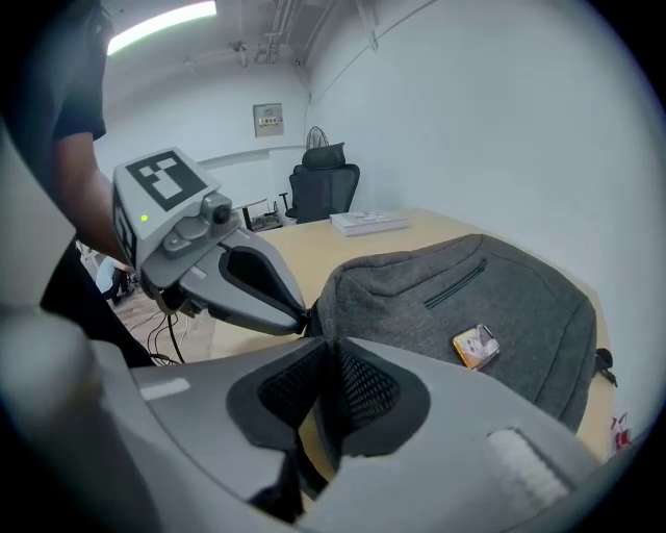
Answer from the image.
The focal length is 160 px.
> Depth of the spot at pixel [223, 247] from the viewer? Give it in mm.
About 125 millimeters
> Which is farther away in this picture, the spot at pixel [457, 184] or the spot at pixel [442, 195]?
The spot at pixel [442, 195]
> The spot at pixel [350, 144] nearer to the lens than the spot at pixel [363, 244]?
No
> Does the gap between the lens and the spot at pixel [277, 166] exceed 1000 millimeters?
Yes
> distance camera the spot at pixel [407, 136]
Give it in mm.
About 786 millimeters
